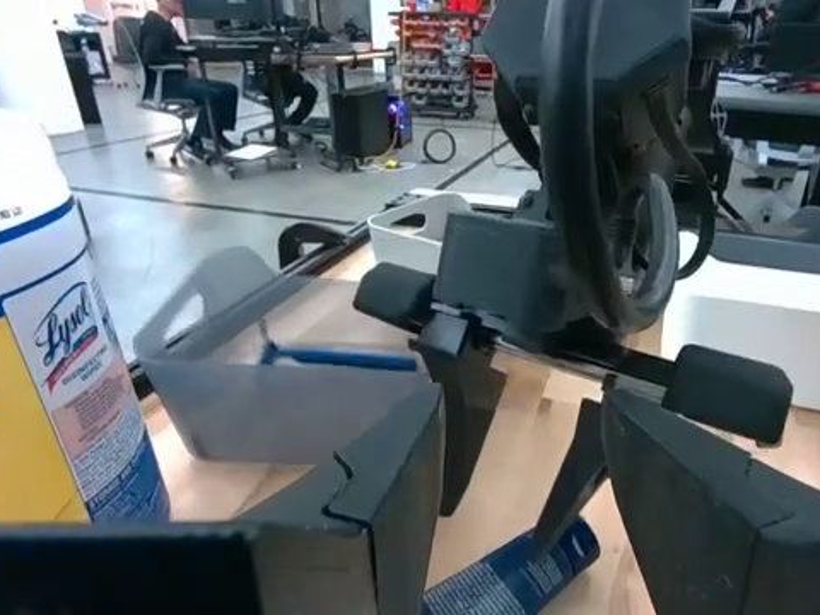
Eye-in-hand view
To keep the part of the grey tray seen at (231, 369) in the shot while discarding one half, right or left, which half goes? right
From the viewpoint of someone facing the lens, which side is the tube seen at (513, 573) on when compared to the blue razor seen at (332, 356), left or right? left
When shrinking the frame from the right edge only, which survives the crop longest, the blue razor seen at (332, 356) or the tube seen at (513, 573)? the blue razor
